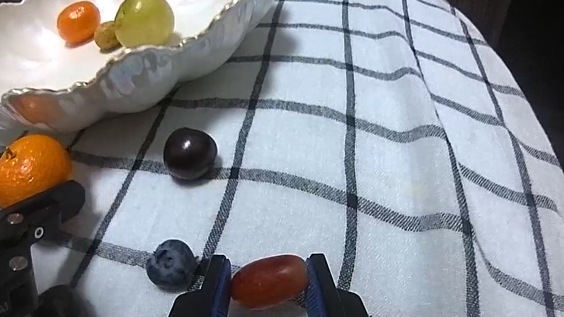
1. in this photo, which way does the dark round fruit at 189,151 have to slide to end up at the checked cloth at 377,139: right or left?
right
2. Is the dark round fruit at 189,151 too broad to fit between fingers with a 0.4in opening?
yes
